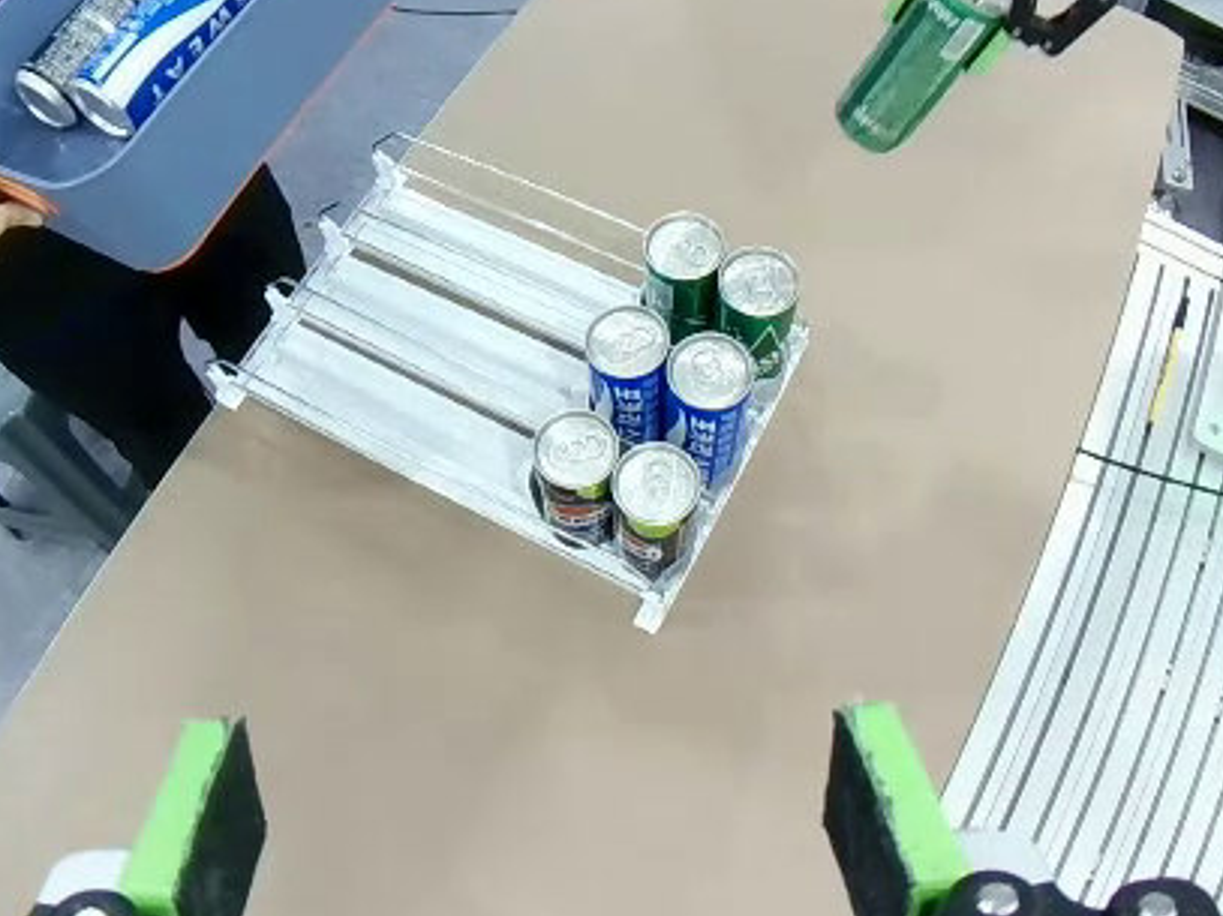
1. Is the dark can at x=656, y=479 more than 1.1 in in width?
Yes.
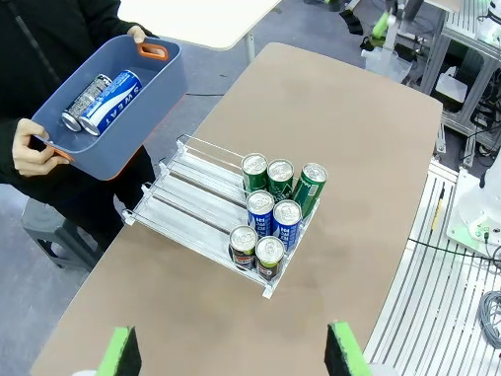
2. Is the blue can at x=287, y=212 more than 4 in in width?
No.
